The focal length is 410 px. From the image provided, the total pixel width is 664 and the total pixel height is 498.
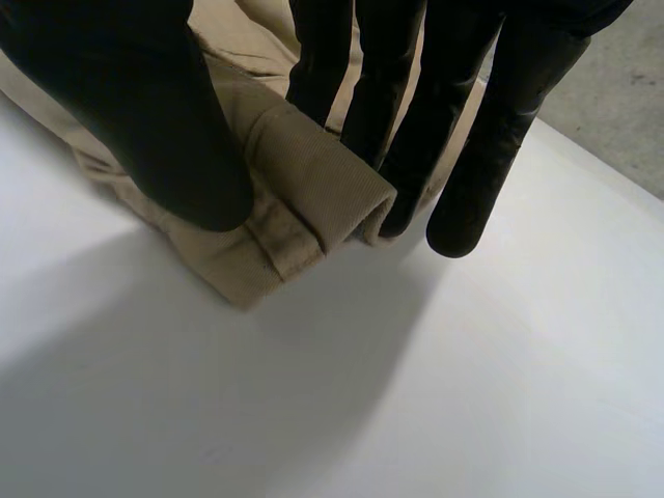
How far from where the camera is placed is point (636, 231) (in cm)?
50.3

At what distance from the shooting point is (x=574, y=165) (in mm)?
560

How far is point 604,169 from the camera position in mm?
587

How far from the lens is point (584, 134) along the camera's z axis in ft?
1.977

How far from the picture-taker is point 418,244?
0.357 meters

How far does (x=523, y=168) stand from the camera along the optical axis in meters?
0.508

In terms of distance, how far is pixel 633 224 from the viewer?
20.13 inches

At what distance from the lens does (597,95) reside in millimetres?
576
